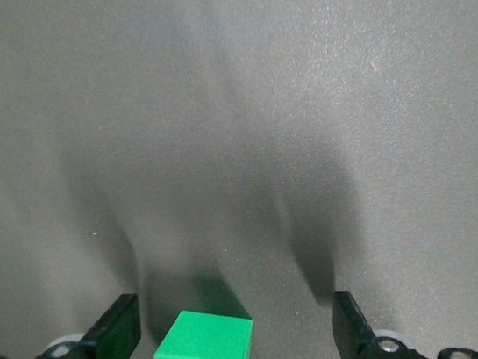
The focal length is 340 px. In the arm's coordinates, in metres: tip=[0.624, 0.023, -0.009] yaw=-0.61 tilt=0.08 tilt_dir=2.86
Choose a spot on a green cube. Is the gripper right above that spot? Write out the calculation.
Green cube: pixel (203, 355)
Going straight down, the gripper lands at: (237, 315)
Offset right in the picture ~ -0.008 m
Offset up in the picture ~ 0.003 m
Picture right, in the arm's axes = (cos(yaw), sin(yaw)) = (cos(-0.61), sin(-0.61)) = (0.820, -0.573)
Picture up, in the arm's axes = (-sin(yaw), cos(yaw)) = (0.573, 0.820)
Move = offset right * picture right + offset up * picture up = -0.008 * (0.820, -0.573) + 0.003 * (0.573, 0.820) = (-0.005, 0.007) m
Goal = tip + move = (0.624, 0.023) + (-0.005, 0.007) = (0.619, 0.030) m
Distance to move = sqrt((-0.005)**2 + 0.007**2) = 0.009 m
Lined up (within 0.02 m)? 0.009 < 0.02, so yes
